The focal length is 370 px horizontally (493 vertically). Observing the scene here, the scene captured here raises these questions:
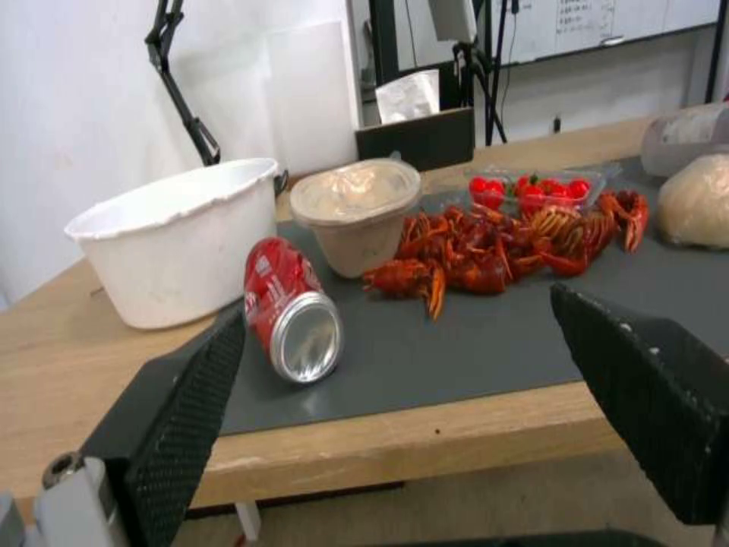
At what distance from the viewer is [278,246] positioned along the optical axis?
0.35 metres

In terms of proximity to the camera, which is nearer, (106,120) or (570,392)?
(570,392)

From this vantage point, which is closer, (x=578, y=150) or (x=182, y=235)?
(x=182, y=235)

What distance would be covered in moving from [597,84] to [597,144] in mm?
2440

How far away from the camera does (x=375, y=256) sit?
0.38 meters

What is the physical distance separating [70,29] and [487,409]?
971mm

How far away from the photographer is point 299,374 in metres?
0.27

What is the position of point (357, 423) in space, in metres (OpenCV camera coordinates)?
(-0.004, 0.071, 0.239)

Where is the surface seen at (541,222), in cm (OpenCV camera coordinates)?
(18.5, -4.2, 38.3)

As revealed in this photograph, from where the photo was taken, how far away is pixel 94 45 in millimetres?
765

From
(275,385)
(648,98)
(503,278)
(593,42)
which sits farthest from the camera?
(648,98)

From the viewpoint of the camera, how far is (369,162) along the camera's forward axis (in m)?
0.52

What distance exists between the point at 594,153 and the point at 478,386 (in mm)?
556

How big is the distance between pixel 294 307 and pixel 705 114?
500 millimetres

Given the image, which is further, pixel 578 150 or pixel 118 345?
pixel 578 150

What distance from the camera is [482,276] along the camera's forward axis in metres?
0.33

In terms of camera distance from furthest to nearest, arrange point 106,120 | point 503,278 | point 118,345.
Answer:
1. point 106,120
2. point 118,345
3. point 503,278

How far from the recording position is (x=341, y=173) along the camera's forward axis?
51.4 cm

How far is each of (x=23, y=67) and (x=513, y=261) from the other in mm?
1013

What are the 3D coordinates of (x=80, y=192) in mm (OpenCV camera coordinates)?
(-657, -146, 850)

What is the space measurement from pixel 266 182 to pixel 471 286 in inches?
9.31

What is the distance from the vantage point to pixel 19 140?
818 mm

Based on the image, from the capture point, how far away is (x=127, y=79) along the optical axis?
30.85 inches
